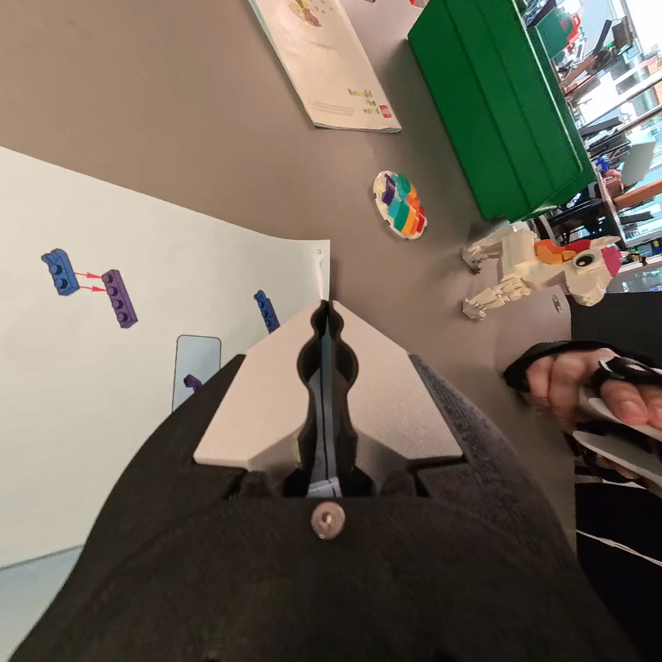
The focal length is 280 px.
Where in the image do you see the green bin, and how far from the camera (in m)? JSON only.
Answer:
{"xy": [501, 107], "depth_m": 0.317}

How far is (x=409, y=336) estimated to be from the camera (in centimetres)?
20.9

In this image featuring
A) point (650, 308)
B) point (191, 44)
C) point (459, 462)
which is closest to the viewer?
point (459, 462)

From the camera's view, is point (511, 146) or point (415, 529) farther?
point (511, 146)

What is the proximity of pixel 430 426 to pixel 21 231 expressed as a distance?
0.142 meters

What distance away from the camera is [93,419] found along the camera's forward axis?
90 millimetres

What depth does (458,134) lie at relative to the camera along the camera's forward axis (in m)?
0.359

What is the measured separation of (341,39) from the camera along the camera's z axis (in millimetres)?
250

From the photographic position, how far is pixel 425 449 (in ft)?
0.219

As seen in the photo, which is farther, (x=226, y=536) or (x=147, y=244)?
(x=147, y=244)

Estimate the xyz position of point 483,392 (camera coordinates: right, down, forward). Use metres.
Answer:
(0.141, 0.057, 0.257)

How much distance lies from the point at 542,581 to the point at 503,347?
313 mm

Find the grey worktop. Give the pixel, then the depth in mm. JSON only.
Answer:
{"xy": [172, 125], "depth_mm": 134}

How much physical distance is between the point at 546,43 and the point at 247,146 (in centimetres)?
414.0

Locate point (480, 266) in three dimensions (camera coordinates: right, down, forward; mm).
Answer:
(168, -73, 314)

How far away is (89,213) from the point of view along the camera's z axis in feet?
0.342

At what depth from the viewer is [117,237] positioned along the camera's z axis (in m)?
0.108

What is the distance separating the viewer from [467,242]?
0.322 m

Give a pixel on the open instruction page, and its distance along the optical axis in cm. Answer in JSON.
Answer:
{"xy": [154, 286], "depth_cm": 11.1}

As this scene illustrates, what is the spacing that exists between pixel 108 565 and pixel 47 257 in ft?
0.323
